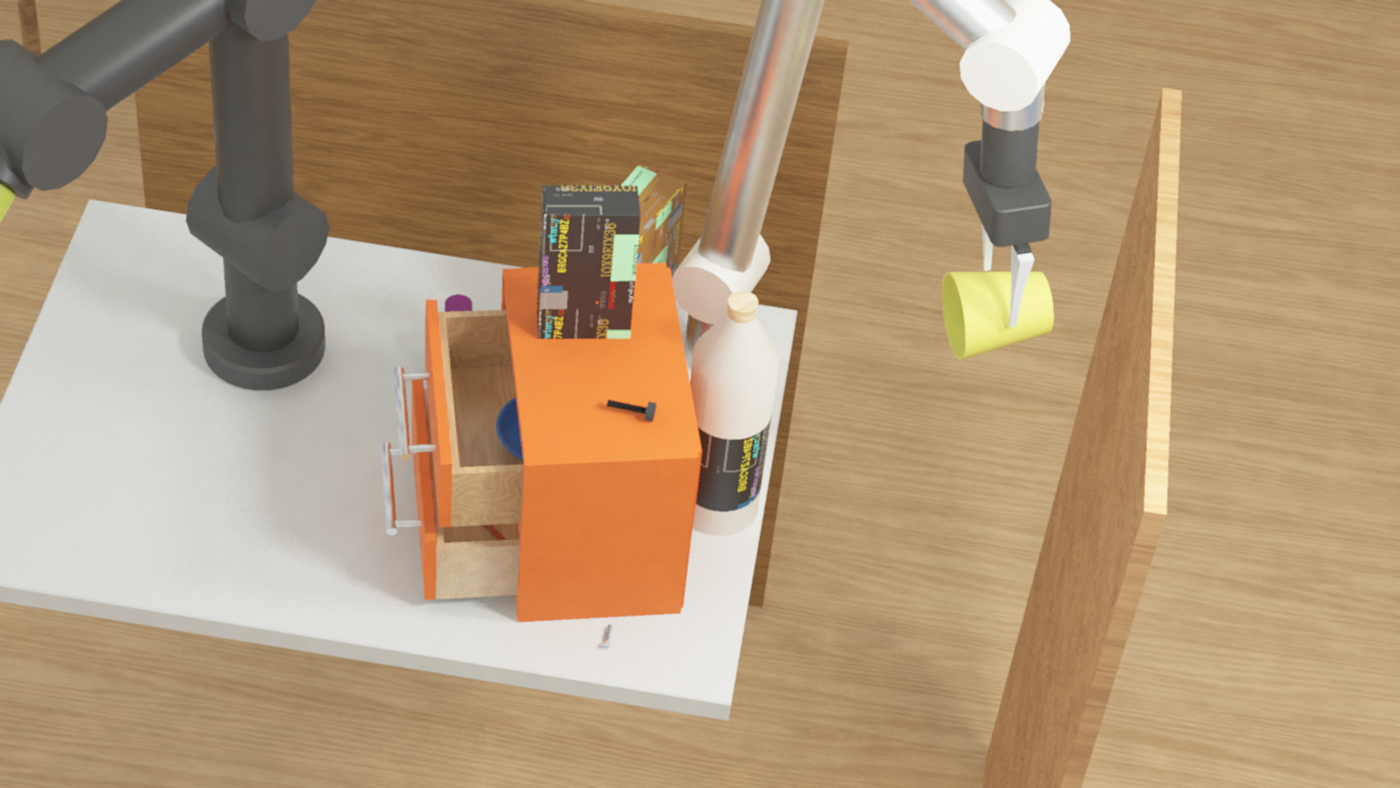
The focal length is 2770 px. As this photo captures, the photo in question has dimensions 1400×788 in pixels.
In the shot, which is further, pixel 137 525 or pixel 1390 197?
pixel 1390 197

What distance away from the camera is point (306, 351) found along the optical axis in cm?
303.8

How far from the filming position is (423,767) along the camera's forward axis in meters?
3.706

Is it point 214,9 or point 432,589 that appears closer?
point 214,9

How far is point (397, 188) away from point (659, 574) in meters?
0.832

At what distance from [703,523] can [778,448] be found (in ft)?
2.491

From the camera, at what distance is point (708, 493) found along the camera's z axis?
114.31 inches

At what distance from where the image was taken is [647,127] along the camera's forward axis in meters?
3.312

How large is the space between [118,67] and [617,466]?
1.993ft

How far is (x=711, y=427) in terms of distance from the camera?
2832 millimetres

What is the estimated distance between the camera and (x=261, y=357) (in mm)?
3027

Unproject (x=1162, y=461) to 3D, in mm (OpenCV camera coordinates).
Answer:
(423, 62, 2533)

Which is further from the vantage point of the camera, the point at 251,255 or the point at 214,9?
the point at 251,255

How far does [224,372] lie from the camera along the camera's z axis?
303.0 cm

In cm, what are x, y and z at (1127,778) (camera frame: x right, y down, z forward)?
(58.4, 52.5, 378.4)

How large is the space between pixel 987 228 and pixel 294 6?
2.325 ft

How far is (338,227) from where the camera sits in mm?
3508
